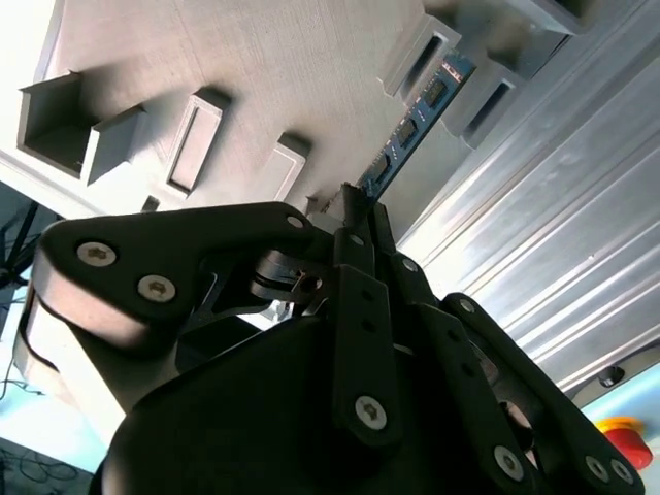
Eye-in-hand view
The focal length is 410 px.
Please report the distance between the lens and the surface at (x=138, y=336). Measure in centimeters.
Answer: 7.0 centimeters
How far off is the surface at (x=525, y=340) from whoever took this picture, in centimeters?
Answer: 28.7 centimeters
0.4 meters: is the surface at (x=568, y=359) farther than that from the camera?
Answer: No
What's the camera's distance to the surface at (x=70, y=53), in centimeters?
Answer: 20.3 centimeters
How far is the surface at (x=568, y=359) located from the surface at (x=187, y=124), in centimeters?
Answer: 29.7 centimeters
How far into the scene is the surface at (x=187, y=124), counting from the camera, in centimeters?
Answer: 20.5 centimeters
